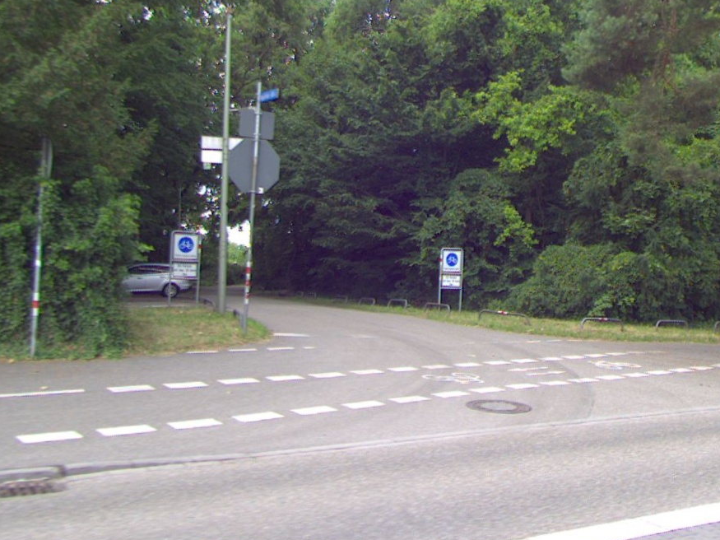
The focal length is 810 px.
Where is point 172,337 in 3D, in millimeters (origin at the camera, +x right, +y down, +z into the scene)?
(-2898, 1014, 12786)

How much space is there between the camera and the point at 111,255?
1225cm

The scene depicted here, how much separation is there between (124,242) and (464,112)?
18.5 m

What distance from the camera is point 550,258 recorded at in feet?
83.9

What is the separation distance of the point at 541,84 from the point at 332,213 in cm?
870

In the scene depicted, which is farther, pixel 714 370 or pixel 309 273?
pixel 309 273

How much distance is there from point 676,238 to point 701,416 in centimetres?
1602

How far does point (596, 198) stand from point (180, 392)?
18741 millimetres

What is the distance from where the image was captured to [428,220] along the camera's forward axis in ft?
91.7

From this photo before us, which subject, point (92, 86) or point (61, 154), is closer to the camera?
point (92, 86)

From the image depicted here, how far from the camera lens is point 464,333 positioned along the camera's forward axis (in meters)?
16.7

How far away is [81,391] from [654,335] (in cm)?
1498

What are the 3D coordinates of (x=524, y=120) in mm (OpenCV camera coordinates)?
(5514, -4784, 26626)

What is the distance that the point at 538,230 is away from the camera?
32.1 m

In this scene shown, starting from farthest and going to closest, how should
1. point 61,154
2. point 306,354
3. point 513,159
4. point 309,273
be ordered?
point 309,273, point 513,159, point 61,154, point 306,354

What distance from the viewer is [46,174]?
36.6ft

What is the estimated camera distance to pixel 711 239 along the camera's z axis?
79.8ft

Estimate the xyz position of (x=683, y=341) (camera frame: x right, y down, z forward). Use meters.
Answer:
(7.27, 1.54, 17.88)

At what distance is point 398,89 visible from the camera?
29.2m

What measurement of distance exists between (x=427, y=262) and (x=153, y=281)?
1397cm

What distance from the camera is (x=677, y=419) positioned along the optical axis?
8522mm

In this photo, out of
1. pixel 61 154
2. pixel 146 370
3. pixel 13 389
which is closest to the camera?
pixel 13 389

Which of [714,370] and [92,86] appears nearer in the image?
[92,86]
